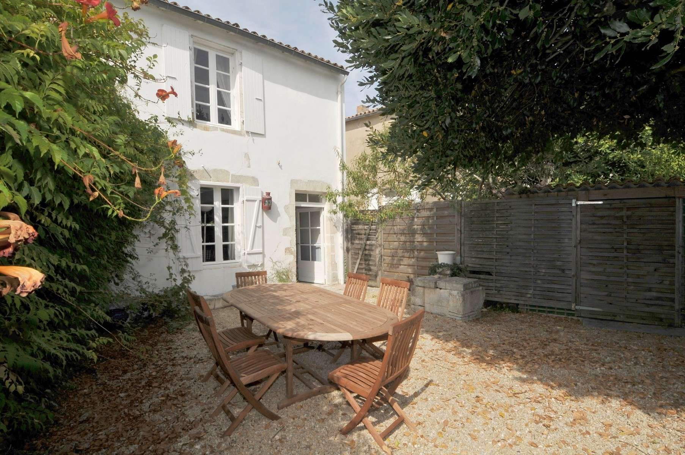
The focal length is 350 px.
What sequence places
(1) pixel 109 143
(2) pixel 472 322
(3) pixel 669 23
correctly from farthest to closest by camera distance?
(2) pixel 472 322, (1) pixel 109 143, (3) pixel 669 23

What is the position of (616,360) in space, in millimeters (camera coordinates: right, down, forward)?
(3075, 1494, 3953)

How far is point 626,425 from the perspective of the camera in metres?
2.77

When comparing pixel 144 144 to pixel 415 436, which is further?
pixel 144 144

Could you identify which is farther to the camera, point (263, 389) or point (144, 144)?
point (144, 144)

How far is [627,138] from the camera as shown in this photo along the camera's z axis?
13.5 ft

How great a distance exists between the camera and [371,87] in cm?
373

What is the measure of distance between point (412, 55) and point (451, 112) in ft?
2.01

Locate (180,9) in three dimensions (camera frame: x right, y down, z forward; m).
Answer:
(-2.75, -3.71, 6.00)

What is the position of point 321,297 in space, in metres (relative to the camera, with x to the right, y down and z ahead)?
(-0.24, 0.81, 4.10)

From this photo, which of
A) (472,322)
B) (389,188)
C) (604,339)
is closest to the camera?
(604,339)

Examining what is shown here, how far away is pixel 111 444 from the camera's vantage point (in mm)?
2582

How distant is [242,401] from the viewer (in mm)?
3178

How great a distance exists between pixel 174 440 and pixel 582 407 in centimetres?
334

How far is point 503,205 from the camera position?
623cm

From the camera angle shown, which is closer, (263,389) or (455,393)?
(263,389)

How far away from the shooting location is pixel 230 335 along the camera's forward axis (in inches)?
146

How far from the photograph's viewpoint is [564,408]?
3.02m

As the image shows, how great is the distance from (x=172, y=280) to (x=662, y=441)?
20.2 ft

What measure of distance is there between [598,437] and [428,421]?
1.23 metres

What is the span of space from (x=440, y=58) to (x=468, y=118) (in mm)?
677

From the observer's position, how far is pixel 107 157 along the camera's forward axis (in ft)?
7.85

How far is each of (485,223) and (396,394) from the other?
4.13 m
